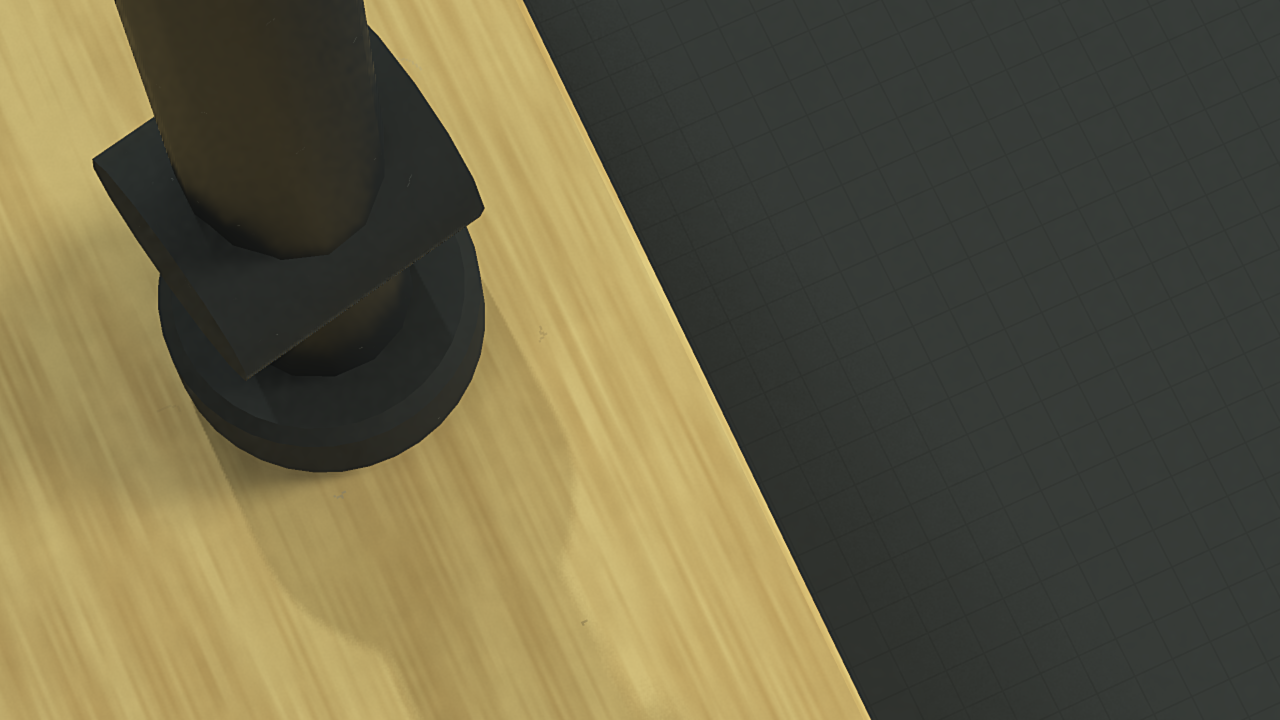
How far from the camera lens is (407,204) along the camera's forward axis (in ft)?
2.994

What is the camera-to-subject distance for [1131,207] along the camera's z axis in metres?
1.936

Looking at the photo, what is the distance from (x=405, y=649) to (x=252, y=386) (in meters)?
0.082

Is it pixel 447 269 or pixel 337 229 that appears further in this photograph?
pixel 447 269

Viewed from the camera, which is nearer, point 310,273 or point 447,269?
point 310,273

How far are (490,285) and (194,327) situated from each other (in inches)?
3.42

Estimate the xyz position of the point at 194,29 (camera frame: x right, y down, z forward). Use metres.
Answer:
(-0.087, -0.064, 0.746)

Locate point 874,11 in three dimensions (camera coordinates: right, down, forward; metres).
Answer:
(0.121, -0.179, 1.966)

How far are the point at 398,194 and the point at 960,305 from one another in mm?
1035

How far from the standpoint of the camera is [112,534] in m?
1.030

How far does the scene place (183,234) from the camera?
89.7cm

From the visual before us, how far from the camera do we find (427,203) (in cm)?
91.5

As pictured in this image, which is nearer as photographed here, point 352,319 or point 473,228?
point 352,319

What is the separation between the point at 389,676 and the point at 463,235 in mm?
119

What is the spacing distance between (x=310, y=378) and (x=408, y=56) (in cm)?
11.1

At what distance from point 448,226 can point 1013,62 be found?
106.4cm

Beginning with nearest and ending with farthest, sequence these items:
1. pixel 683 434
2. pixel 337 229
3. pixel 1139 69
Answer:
pixel 337 229, pixel 683 434, pixel 1139 69

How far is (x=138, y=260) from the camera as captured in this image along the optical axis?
1051mm

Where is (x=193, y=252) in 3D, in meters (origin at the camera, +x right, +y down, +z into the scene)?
(-0.105, -0.025, 0.897)

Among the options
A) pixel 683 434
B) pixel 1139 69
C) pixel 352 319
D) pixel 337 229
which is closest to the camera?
pixel 337 229

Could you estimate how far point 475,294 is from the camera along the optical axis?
1.014 meters

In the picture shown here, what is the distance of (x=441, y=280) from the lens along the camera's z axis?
3.320ft

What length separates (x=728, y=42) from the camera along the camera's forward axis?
6.436 ft
